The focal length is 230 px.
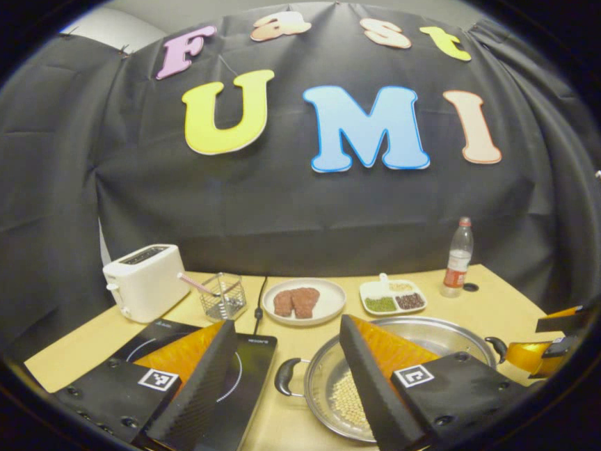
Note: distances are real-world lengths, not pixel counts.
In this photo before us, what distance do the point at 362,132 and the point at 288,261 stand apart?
1.689ft

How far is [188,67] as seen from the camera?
0.606 meters

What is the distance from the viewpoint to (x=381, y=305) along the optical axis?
49.0 centimetres

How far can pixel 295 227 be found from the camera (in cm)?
68.0

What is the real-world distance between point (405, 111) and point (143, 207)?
1.020 metres

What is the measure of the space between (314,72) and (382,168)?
42.6 cm

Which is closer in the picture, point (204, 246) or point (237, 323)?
point (237, 323)

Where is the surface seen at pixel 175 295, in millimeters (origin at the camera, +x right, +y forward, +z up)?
(-353, 534, -230)

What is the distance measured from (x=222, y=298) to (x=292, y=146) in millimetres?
510

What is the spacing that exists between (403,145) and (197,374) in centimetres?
73.6

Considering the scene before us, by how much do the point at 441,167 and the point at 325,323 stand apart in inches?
24.35

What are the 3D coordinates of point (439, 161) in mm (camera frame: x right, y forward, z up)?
(451, 584, 227)

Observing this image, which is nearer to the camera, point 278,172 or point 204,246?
point 278,172

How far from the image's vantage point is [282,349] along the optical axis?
1.264ft

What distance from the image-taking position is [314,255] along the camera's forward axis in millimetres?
691

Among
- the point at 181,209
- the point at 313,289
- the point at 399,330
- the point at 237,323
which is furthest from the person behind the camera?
the point at 181,209

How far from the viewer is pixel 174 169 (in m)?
0.666

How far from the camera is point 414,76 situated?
1.740 ft

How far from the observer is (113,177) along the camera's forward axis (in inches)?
27.00

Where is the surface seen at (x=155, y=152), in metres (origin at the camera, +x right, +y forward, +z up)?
(-0.536, 0.660, 0.315)

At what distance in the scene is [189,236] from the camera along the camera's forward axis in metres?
0.724

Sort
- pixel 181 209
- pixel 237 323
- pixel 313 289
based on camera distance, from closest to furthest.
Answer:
1. pixel 237 323
2. pixel 313 289
3. pixel 181 209
